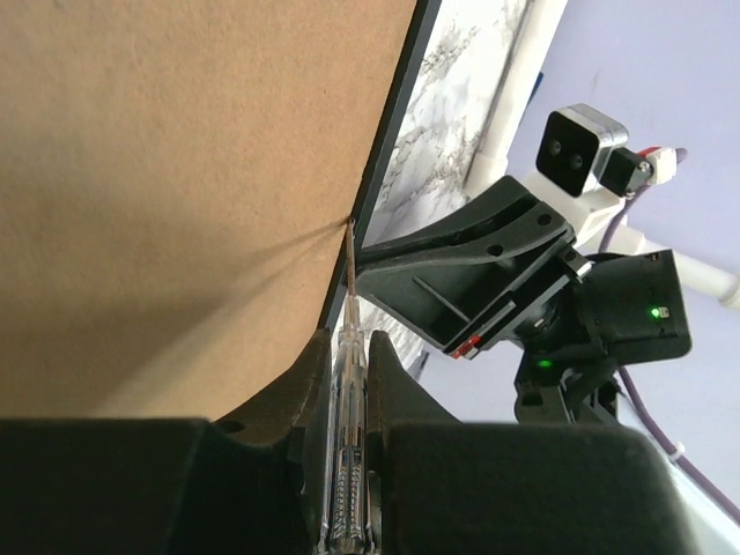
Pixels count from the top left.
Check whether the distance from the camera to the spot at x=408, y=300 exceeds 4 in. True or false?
true

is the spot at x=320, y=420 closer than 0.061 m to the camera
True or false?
false

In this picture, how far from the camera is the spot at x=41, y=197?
85 mm

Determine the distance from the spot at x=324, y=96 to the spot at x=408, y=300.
125 mm

